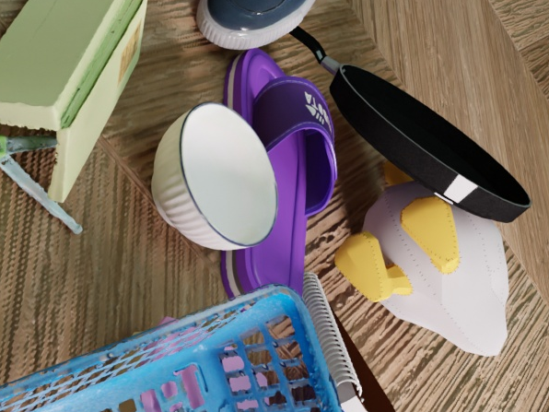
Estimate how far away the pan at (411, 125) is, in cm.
83.9
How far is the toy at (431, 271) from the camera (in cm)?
88.1
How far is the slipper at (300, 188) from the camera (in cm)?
76.1
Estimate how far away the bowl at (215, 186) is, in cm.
67.3
